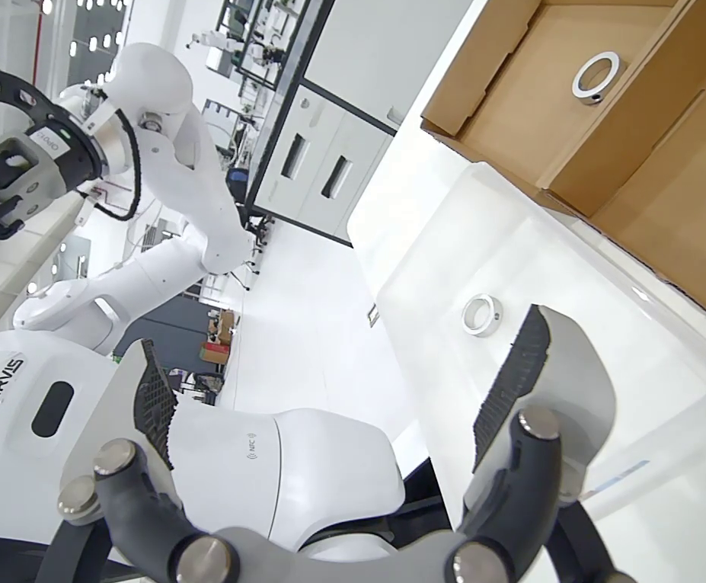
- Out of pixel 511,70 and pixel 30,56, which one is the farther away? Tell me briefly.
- Pixel 30,56 is further away.
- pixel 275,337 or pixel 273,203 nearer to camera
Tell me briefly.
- Pixel 273,203 is nearer.
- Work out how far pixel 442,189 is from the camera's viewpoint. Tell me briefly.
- 598 mm.
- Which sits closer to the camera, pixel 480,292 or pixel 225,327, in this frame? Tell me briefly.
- Pixel 480,292 is closer.
